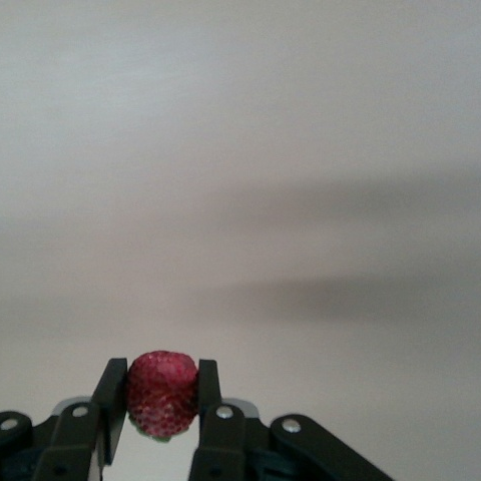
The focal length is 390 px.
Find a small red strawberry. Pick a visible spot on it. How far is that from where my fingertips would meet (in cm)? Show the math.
Where the fingertips would meet: pixel (164, 383), depth ≈ 16.4 cm
Small red strawberry: pixel (161, 396), depth ≈ 14.2 cm
Ahead = object depth − fingertip depth = 14.2 − 16.4 = -2.2 cm
Right of the fingertips ≈ 0.0 cm
Down from the fingertips ≈ -0.3 cm
Distance = √(ahead² + right² + down²) = √((-2.2)² + 0.0² + (-0.3)²) = 2.2 cm
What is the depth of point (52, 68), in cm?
29.0
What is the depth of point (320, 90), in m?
0.27
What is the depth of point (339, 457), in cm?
9.6
